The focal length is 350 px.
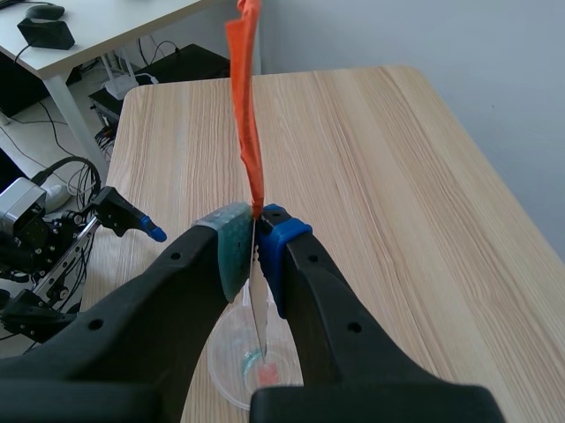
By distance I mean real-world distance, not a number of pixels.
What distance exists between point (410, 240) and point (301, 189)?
170mm

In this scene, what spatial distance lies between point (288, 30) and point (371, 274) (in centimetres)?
94.3

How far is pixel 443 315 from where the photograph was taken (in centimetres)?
39.8

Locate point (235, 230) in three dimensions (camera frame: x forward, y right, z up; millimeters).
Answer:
(111, -17, -7)

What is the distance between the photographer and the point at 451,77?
0.798 meters

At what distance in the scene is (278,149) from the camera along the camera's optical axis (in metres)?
0.570

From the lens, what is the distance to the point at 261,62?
129.4 cm

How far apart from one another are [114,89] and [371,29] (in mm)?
836

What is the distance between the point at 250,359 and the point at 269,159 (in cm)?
30.7

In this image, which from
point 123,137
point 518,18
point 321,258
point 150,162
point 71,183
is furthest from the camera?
point 71,183

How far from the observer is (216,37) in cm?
128.9

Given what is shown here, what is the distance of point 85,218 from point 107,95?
0.919 metres

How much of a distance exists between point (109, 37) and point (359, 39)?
0.635m

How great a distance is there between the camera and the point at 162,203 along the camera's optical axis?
0.500 meters

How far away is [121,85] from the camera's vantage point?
1157 millimetres

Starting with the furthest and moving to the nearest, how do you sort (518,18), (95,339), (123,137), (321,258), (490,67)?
1. (490,67)
2. (518,18)
3. (123,137)
4. (321,258)
5. (95,339)

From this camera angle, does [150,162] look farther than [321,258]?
Yes

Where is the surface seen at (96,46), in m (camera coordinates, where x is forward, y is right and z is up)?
(0.806, -0.452, 0.388)

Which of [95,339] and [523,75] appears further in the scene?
[523,75]

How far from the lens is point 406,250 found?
45.3 centimetres

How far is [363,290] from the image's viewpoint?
1.371 ft

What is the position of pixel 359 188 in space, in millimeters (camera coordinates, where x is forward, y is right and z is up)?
(520, 108, 33)
